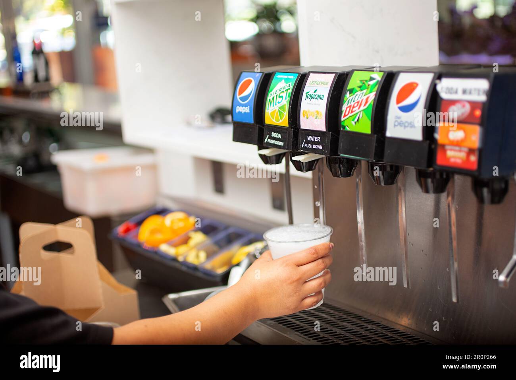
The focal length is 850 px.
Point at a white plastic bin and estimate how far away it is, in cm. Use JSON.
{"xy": [106, 179], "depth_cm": 222.6}
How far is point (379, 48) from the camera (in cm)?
135.2
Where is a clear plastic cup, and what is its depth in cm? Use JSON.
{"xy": [297, 240], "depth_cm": 122.7}
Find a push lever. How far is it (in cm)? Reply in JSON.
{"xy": [288, 187], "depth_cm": 134.2}
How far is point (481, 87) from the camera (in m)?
0.988
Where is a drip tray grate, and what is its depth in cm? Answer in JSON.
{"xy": [342, 328], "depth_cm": 132.9}
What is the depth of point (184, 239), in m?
1.779
